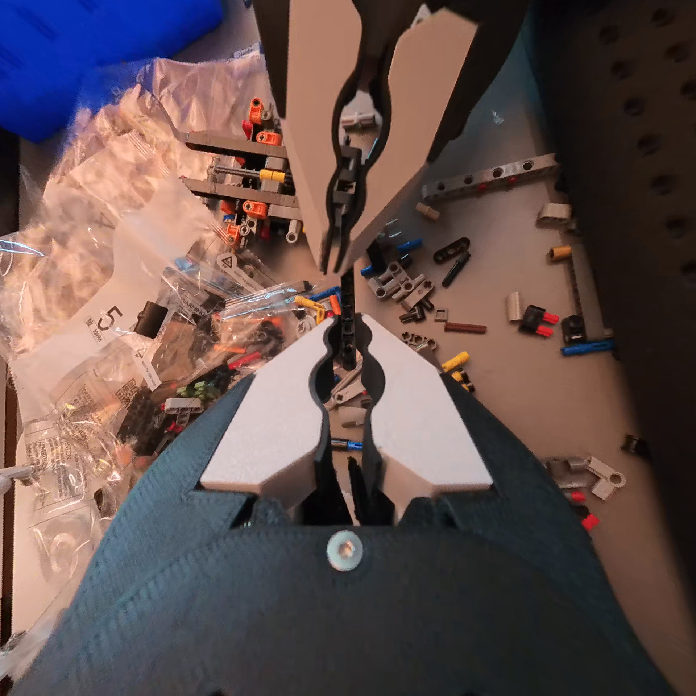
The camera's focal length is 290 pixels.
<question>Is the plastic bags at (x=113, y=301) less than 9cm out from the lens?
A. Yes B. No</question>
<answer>B</answer>
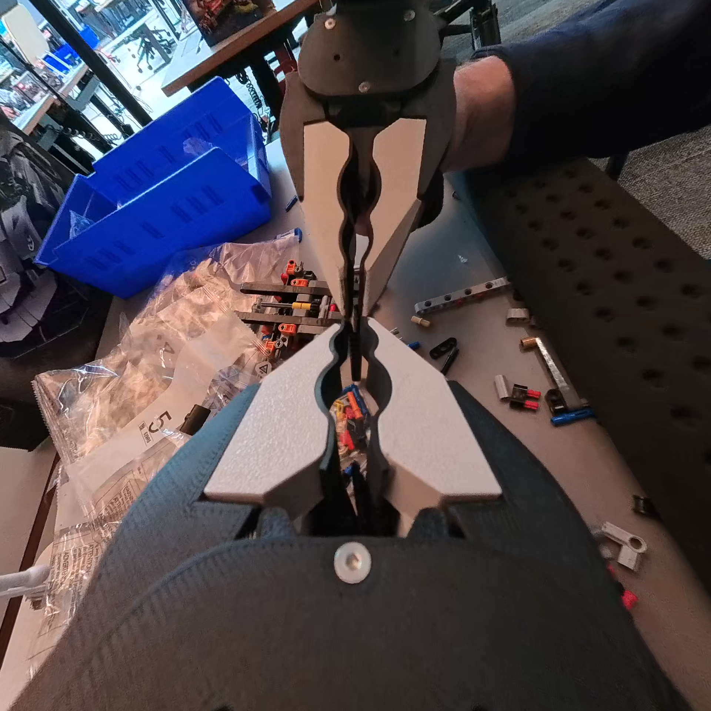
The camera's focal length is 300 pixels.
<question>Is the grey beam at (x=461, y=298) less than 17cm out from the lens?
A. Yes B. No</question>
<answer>B</answer>
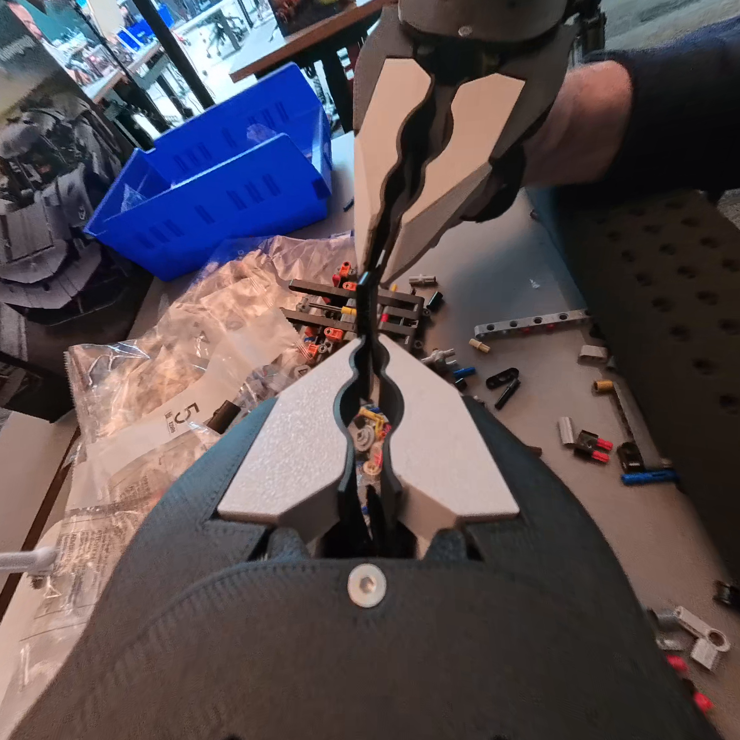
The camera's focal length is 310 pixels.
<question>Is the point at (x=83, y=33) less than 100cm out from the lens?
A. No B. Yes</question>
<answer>A</answer>
